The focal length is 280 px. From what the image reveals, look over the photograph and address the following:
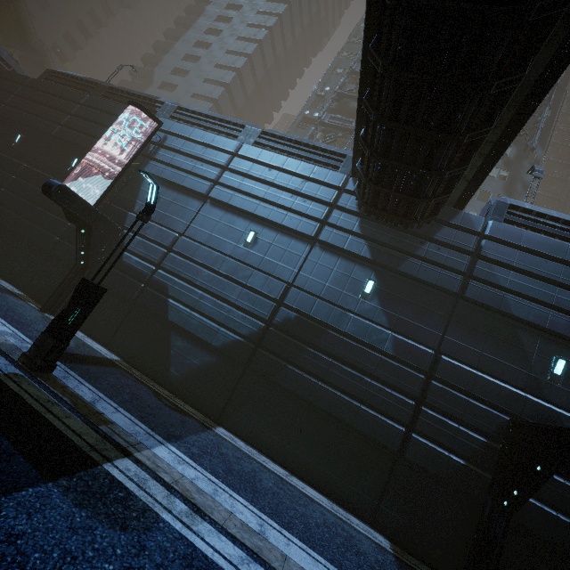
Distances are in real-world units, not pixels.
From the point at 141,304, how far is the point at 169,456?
7724 mm

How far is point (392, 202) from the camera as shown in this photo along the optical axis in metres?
10.7

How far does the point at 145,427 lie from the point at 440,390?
915cm

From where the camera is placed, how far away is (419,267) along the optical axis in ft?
36.8

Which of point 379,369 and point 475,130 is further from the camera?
point 379,369

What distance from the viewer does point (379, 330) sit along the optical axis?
10.6 metres

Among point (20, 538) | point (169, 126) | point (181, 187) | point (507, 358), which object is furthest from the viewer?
point (169, 126)

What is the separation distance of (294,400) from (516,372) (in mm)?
7654

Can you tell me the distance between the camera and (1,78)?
20953 millimetres

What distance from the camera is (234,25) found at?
42562mm

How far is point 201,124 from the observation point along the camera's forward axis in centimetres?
1636

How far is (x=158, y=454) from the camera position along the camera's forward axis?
6445mm

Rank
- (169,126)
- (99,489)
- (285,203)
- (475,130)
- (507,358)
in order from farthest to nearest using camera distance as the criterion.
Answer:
(169,126)
(285,203)
(507,358)
(475,130)
(99,489)

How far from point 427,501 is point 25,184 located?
24.2m

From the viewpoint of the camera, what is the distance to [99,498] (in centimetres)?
432

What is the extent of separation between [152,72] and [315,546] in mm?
54831

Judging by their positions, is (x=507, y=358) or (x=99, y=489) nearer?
(x=99, y=489)

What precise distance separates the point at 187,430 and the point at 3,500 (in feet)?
17.4

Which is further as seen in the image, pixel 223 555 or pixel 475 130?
pixel 475 130

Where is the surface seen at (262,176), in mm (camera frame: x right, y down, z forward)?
(-1113, -5301, 13961)

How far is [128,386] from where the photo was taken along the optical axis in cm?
945

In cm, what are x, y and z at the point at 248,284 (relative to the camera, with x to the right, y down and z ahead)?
(-153, -2, 1209)

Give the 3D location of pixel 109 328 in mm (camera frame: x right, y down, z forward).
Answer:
(-7748, 1912, 12617)
